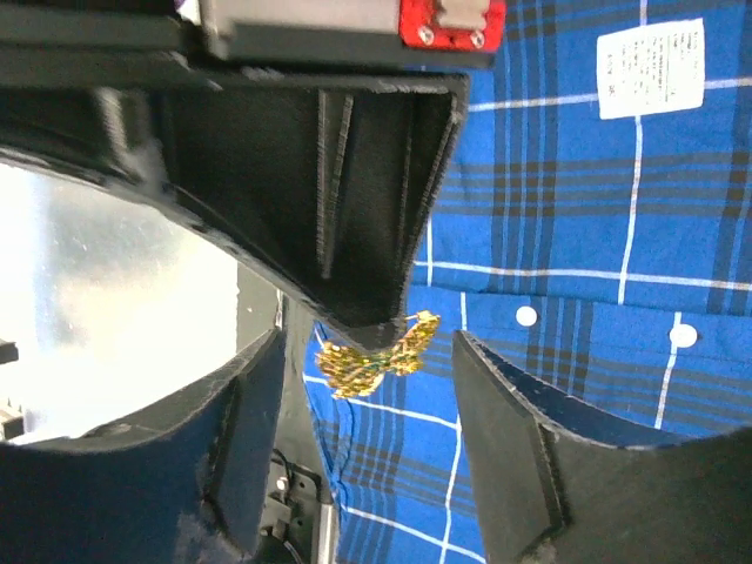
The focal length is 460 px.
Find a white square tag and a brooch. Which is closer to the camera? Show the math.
White square tag: pixel (649, 71), depth ≈ 24.5 cm
Brooch: pixel (355, 374), depth ≈ 14.9 cm
Comparison: 14.9 < 24.5
Answer: brooch
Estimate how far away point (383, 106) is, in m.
0.103
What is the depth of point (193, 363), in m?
0.460
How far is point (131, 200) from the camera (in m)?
0.083
